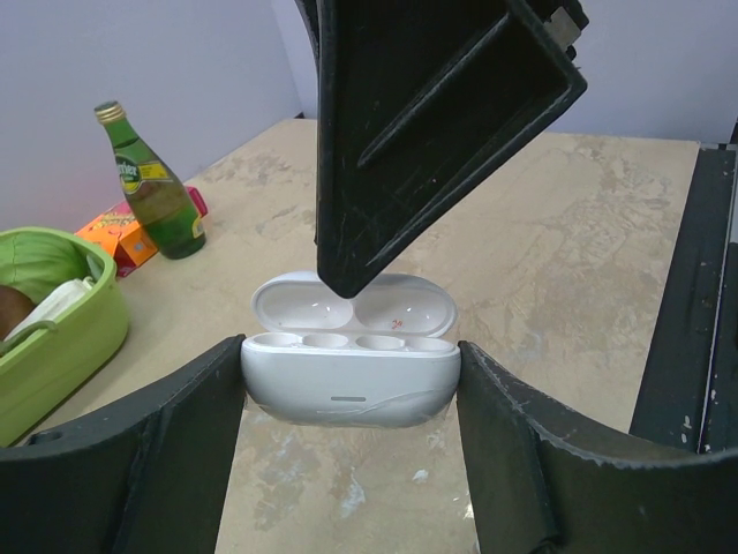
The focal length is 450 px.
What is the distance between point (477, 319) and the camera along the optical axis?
0.390 m

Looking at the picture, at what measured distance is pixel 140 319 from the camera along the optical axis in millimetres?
483

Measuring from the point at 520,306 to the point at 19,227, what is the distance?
611 millimetres

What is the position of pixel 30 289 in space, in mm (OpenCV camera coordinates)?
(-328, 8, 421)

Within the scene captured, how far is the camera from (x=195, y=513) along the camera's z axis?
4.07 inches

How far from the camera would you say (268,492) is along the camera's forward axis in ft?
1.005

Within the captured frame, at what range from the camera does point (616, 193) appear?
19.34 inches

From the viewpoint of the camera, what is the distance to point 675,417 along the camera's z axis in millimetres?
293

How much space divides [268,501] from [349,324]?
0.216 meters

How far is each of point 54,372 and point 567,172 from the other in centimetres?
57.3

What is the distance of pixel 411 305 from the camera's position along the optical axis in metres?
0.143

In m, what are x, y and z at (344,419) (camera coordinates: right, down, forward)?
(-0.009, 0.040, 0.129)

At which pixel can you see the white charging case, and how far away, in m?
[347,387], 0.128 m

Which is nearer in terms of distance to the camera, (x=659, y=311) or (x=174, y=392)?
(x=174, y=392)

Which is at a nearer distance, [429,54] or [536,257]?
[429,54]

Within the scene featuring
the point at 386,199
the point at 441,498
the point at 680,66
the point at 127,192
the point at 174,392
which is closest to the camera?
the point at 174,392

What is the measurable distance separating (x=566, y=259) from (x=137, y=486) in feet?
1.368

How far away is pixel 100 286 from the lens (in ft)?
1.312
